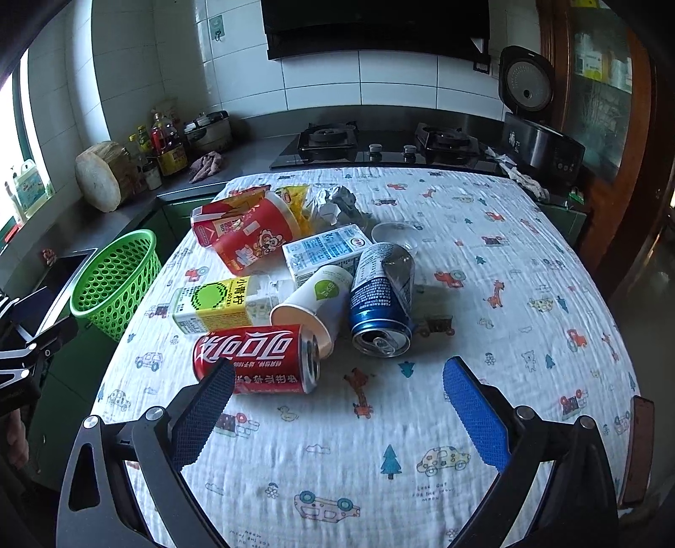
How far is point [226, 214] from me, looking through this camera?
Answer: 39.1 centimeters.
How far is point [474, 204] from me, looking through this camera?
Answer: 46.1 centimeters.
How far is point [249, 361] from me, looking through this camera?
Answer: 19.9 centimeters.
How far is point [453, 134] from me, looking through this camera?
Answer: 75.5 centimeters.
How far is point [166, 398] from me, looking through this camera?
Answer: 23.3 centimeters.
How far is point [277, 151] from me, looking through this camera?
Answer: 84.5 centimeters.
